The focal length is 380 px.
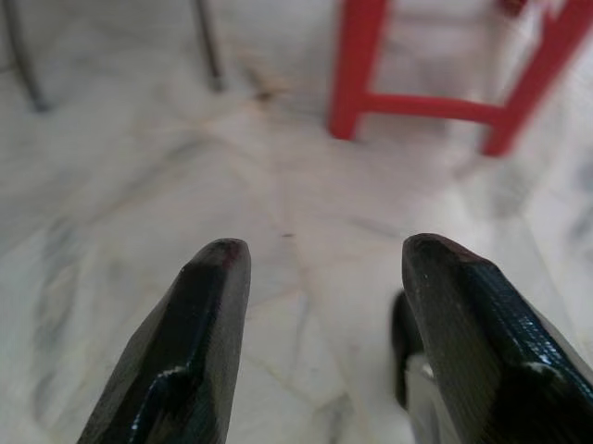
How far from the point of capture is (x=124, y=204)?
81.8cm

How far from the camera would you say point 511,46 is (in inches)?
31.22

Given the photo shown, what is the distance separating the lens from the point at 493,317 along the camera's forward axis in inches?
2.40

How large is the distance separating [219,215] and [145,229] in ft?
0.543

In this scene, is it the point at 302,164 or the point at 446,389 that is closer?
the point at 446,389

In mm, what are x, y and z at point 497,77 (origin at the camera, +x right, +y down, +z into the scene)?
(413, -304, 784)

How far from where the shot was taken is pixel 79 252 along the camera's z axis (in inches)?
31.88

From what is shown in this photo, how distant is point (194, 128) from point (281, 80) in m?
0.219

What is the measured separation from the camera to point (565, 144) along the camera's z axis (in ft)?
2.423

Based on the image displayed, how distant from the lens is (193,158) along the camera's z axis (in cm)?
81.6

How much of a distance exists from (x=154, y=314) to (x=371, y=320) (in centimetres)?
62.4

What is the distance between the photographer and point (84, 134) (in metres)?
0.864

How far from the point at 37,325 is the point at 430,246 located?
0.921 m

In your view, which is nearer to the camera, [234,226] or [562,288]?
[562,288]

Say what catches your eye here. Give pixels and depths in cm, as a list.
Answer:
- table leg (209, 50): 76.4 cm

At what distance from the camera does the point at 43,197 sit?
0.850m

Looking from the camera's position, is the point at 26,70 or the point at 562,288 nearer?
the point at 562,288

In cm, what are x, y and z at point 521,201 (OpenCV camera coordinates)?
(41.6, -3.9, 70.4)
